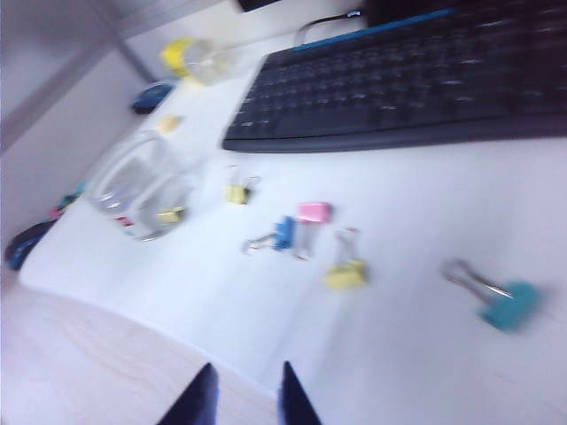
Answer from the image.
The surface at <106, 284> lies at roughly four hundred eight millimetres from the camera.
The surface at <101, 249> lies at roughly four hundred sixty-one millimetres from the camera.
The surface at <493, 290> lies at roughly two hundred twelve millimetres from the camera.
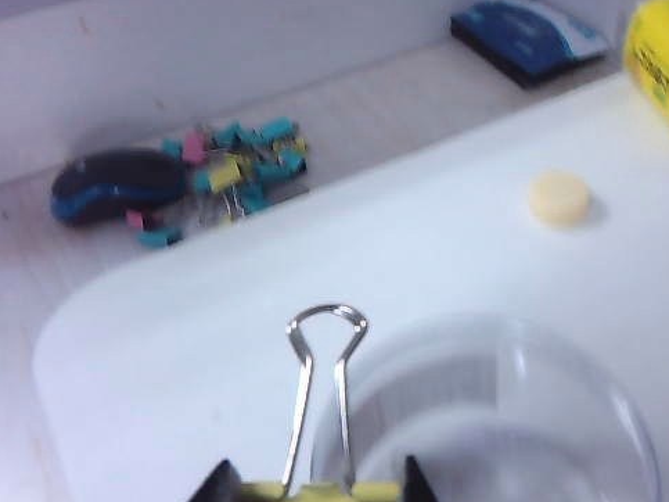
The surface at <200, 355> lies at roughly three hundred twelve millimetres from the camera.
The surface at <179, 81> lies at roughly five hundred forty-eight millimetres from the camera.
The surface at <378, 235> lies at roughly three hundred fifty-one millimetres from the camera.
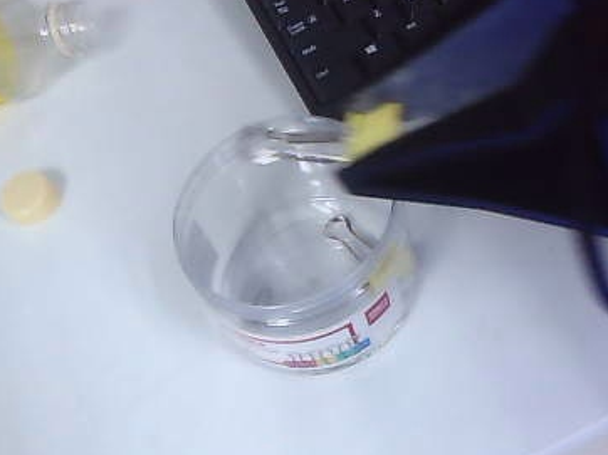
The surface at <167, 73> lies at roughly four hundred eighty-seven millimetres from the camera.
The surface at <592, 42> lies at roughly one hundred seventy-three millimetres from the camera.
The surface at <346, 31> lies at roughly four hundred twenty-nine millimetres from the camera.
